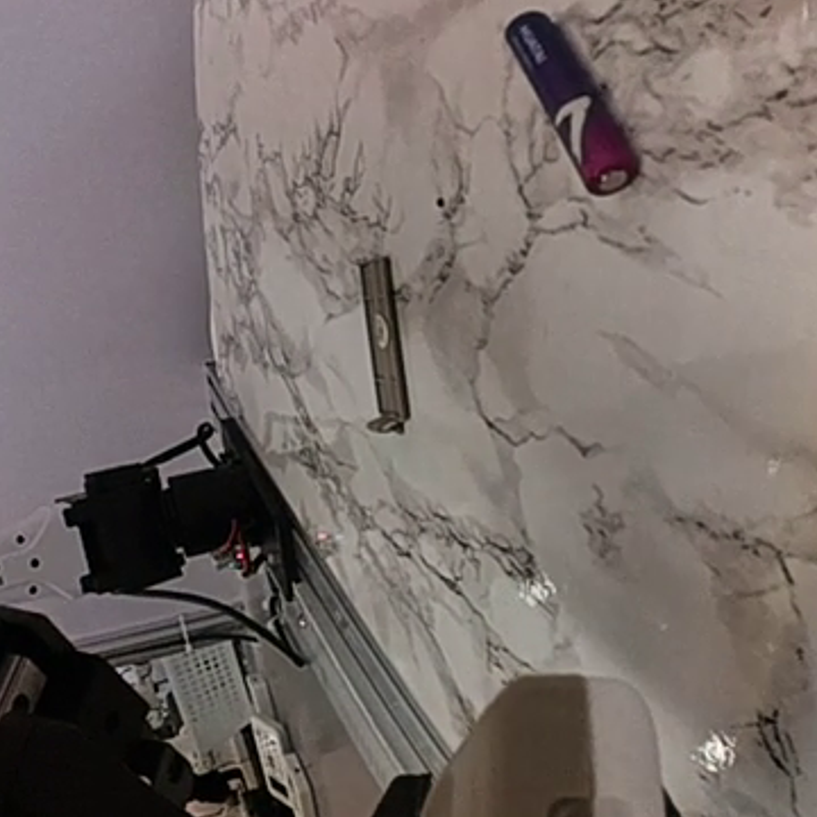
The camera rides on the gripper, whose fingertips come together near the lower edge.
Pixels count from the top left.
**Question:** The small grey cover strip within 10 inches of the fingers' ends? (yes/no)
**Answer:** yes

